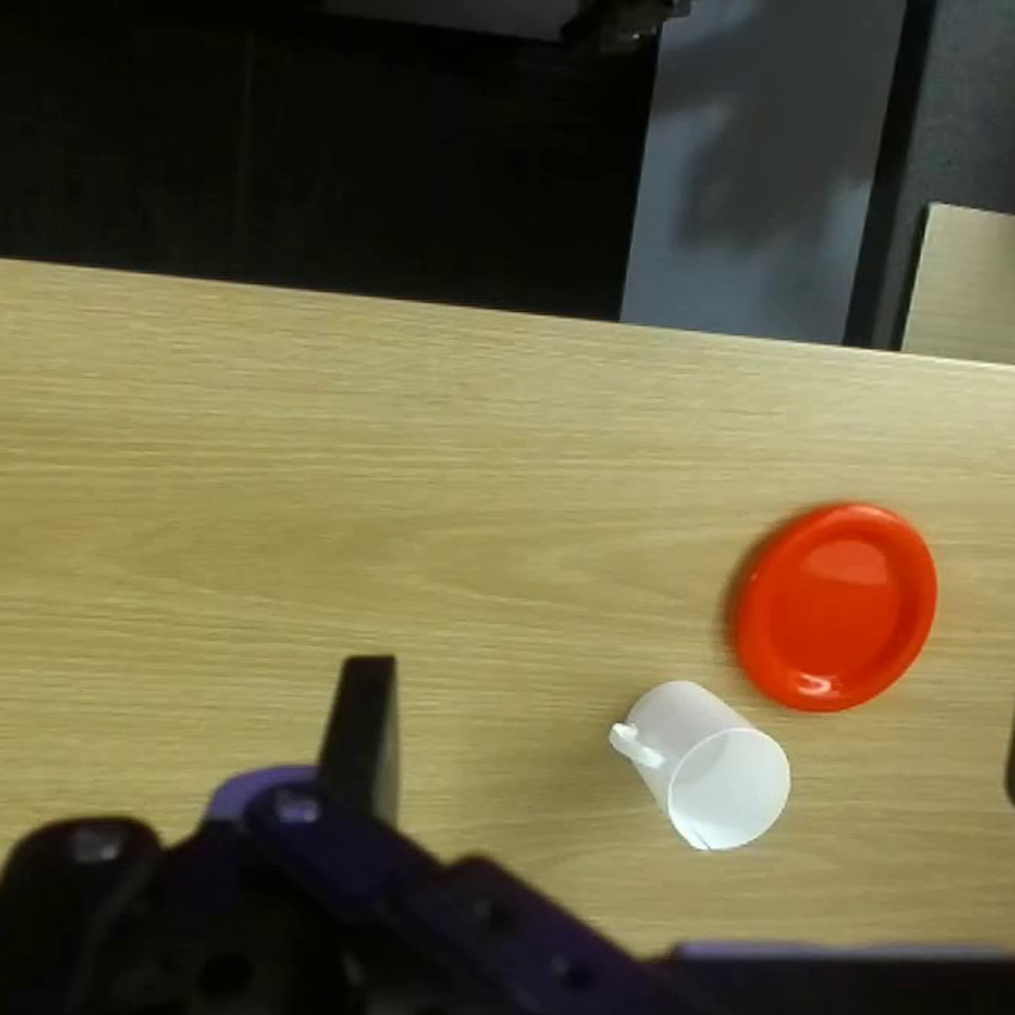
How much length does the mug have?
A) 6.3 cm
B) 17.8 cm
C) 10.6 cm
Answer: C) 10.6 cm
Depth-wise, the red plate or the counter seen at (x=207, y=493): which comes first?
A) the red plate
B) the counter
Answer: B) the counter
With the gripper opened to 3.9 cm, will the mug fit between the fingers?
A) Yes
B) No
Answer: B) No
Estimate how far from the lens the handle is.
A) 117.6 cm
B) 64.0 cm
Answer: B) 64.0 cm
